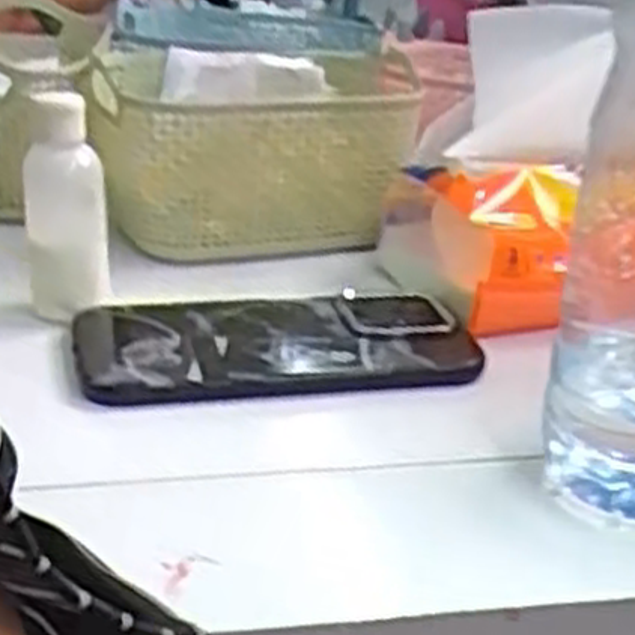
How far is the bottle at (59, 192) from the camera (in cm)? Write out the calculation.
Edges: (51, 91), (68, 321)
Real span parallel to the image plane ≈ 10.0 cm
Span in the image = √((68 − 51)² + (321 − 91)²) = 231 px
Focal length ≈ 1160 px
Depth = focal length × real span / span in the image = 1160 × 10.0 / 231 = 50.2 cm
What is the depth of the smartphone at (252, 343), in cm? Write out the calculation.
Edges: (74, 364), (479, 343)
Real span parallel to the image plane ≈ 17.6 cm
Span in the image = √((479 − 74)² + (364 − 343)²) = 406 px
Depth = focal length × real span / span in the image = 1160 × 17.6 / 406 = 50.3 cm
